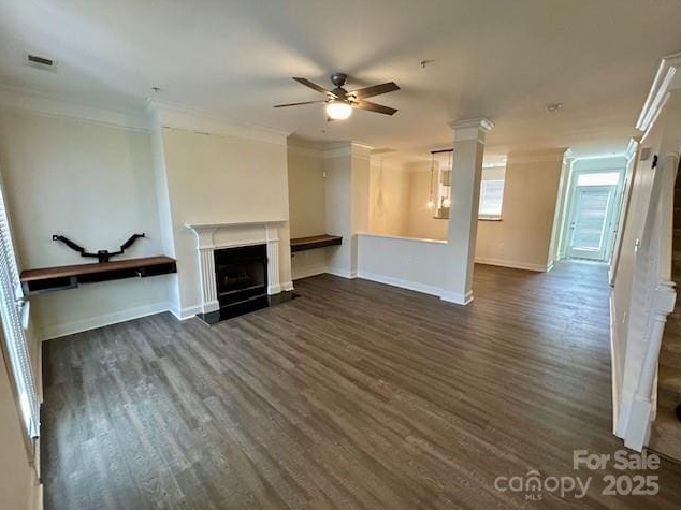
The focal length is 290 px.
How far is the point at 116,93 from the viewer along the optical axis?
3.13 metres

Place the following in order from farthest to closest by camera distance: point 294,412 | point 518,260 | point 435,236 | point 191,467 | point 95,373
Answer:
point 435,236 → point 518,260 → point 95,373 → point 294,412 → point 191,467

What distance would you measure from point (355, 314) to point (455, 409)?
204cm

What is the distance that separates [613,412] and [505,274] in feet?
15.1

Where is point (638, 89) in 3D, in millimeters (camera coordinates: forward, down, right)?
(2805, -1586, 2861)

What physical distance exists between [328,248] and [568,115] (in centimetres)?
446

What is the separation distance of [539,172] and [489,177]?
138 centimetres

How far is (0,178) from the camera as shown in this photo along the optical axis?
9.45 ft

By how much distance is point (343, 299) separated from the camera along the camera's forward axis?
15.7 ft

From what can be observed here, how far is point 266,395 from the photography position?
2422 millimetres

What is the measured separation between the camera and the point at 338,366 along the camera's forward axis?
112 inches

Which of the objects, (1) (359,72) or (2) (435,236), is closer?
(1) (359,72)

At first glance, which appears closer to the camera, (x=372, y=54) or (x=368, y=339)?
(x=372, y=54)

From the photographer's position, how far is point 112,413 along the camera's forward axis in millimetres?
2219

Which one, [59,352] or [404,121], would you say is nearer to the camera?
[59,352]

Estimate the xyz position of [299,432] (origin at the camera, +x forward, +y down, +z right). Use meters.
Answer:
(2.05, 1.24, -0.29)

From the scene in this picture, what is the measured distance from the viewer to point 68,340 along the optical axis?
334cm

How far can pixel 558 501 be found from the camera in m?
1.58

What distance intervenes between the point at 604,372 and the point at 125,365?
4.61 metres

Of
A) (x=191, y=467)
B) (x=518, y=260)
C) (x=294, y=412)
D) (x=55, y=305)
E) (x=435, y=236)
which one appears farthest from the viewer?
(x=435, y=236)

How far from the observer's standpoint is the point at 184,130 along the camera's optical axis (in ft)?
12.1

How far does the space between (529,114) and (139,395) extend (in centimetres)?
513

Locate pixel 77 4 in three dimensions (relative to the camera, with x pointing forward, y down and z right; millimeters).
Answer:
(1728, -1476, -1549)
